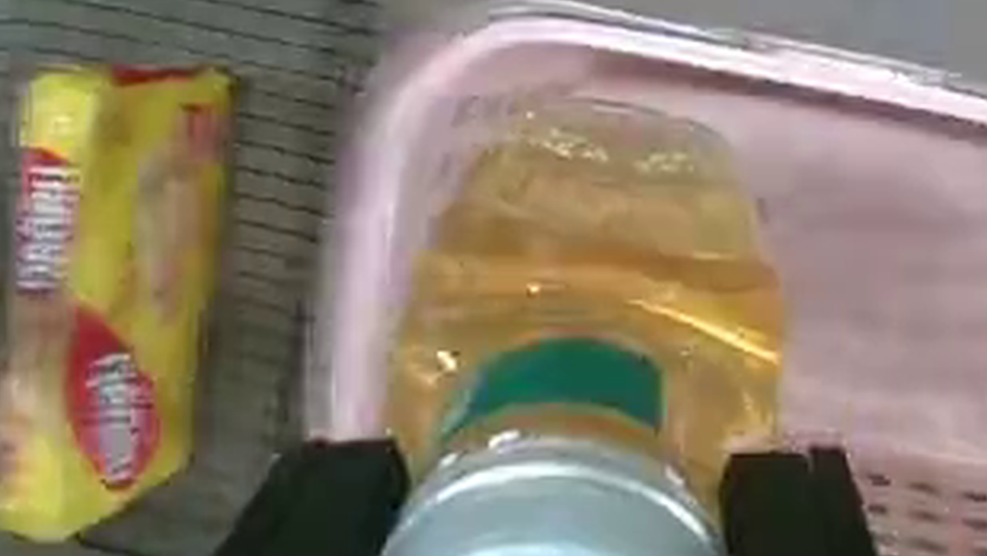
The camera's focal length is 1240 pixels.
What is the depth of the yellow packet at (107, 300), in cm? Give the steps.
Real size ≈ 20.0 cm
Opposite edges: (86, 524), (129, 72)
Size in the image = sqrt((129 - 86)^2 + (524 - 72)^2) = 454 px
Distance from the camera = focal length * real size / size in the image = 1240 * 20.0 / 454 = 54.6 cm
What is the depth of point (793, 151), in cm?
53.8
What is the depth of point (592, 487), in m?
0.115
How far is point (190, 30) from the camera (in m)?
0.588
